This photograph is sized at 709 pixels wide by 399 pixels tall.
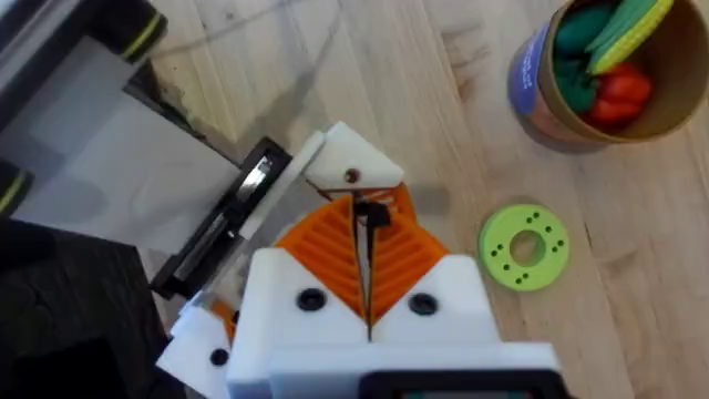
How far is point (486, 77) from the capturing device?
0.420m

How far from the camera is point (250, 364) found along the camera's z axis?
11.7cm

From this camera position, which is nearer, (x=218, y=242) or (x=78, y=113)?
(x=78, y=113)

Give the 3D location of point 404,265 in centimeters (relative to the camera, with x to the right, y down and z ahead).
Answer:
(1.8, 2.9, 16.2)

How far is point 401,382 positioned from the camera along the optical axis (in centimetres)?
9.9

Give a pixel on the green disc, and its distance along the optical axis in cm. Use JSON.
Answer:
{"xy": [522, 246], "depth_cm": 42.2}

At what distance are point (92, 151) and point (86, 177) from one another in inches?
0.43

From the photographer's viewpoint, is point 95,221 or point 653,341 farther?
point 653,341

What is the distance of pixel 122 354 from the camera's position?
1164 mm

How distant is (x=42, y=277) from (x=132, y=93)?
1.303 metres

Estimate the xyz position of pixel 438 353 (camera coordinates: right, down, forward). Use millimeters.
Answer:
(21, 44, 110)

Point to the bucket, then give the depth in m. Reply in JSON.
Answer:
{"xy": [594, 77], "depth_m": 0.364}

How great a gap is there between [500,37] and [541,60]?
0.322ft

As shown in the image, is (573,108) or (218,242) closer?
(218,242)

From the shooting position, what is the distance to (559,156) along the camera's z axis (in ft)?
1.398

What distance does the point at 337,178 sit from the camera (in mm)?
240

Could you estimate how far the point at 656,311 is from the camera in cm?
43.6

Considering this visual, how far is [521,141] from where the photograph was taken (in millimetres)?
423

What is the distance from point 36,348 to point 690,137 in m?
1.543
